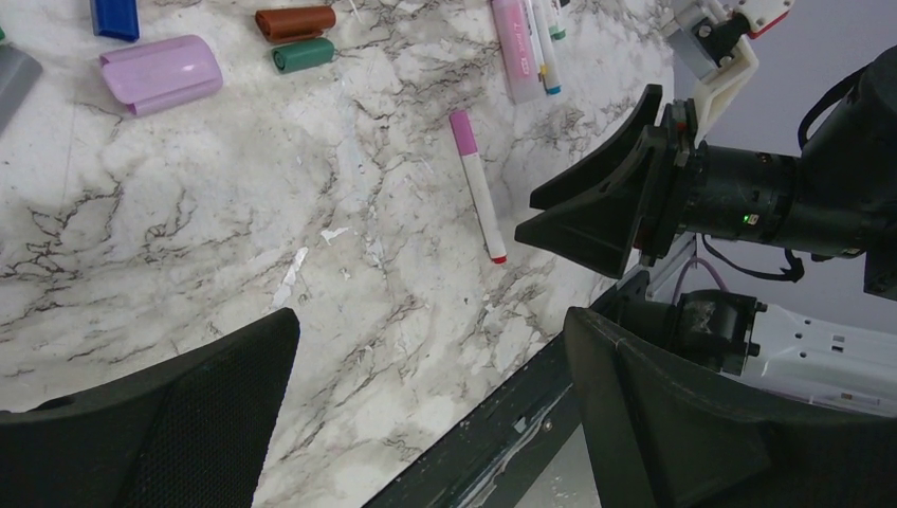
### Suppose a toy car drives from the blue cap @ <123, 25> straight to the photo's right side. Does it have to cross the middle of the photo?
Yes.

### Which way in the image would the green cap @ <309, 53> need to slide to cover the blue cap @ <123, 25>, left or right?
Left.

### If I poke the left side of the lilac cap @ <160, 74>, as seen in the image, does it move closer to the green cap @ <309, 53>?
Yes.

